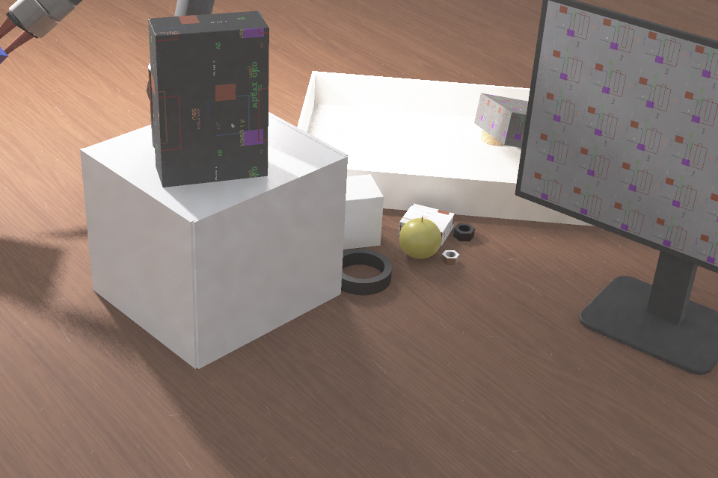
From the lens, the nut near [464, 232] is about 2.0 m away.
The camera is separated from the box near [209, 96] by 1.6 m.
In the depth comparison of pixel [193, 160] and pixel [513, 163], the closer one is pixel [193, 160].
